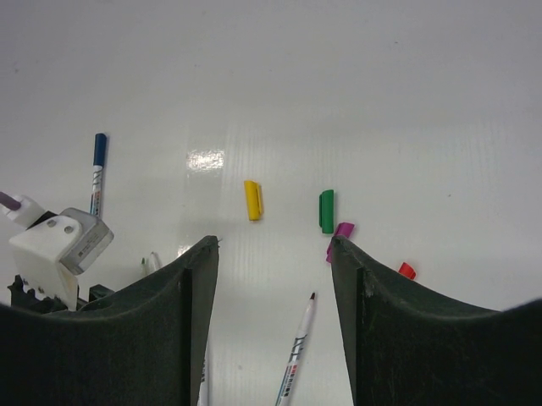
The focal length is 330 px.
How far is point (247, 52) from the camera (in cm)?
38.1
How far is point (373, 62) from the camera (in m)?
0.34
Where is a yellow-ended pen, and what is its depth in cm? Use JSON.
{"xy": [252, 189], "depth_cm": 34.3}
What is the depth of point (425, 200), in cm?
30.2
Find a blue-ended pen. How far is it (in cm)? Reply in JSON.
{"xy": [100, 141], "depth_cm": 41.3}
